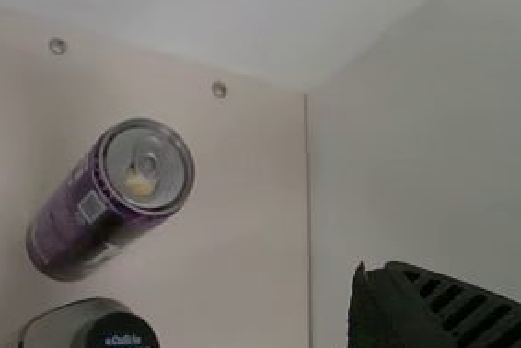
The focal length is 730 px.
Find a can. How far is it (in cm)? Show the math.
Location: (131, 181)
Edge pixels: (74, 168), (140, 234)
Apparent size = sqrt((140 - 74)^2 + (234 - 168)^2) = 93 px
Real size ≈ 5.1 cm
Depth = focal length * real size / apparent size = 730 * 5.1 / 93 = 40.0 cm
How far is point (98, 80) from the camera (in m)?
0.560
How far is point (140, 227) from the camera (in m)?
0.393
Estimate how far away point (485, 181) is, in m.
0.435
